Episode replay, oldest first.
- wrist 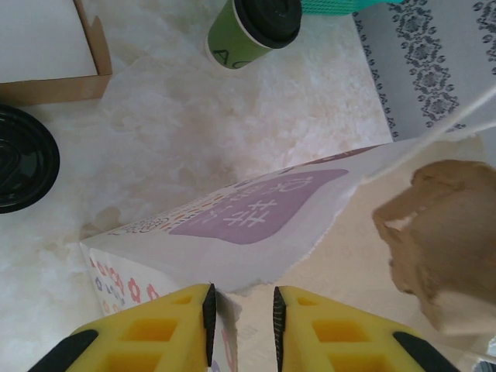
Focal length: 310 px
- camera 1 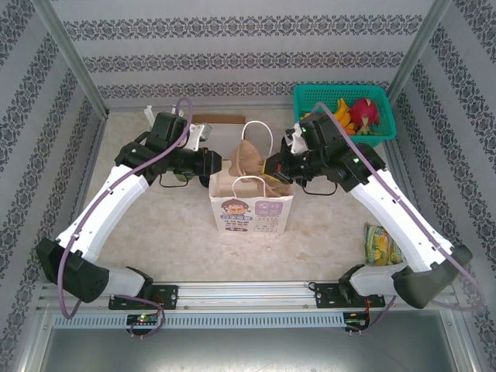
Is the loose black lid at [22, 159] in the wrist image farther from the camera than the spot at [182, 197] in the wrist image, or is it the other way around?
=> The spot at [182, 197] in the wrist image.
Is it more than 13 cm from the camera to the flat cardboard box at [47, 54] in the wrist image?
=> Yes.
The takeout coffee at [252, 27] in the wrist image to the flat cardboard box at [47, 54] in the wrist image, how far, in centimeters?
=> Around 20.7 cm.
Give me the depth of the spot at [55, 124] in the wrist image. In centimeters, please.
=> Around 30.3 cm.
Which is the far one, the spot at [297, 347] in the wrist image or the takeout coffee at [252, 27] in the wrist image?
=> The takeout coffee at [252, 27] in the wrist image.
